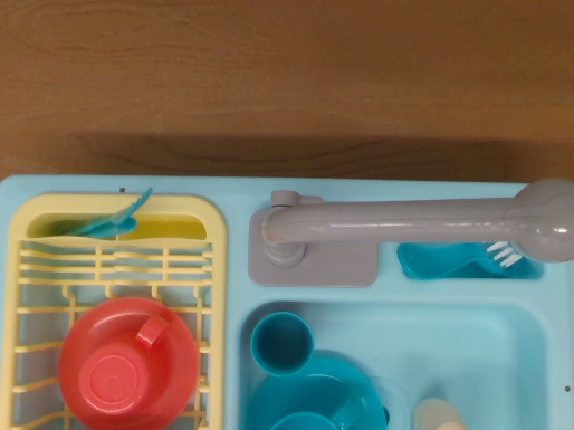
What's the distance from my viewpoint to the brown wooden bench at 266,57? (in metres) 0.575
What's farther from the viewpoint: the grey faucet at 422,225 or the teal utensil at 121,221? teal utensil
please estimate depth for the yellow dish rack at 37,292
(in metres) 0.468
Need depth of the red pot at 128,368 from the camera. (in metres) 0.448
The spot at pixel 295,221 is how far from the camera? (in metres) 0.299
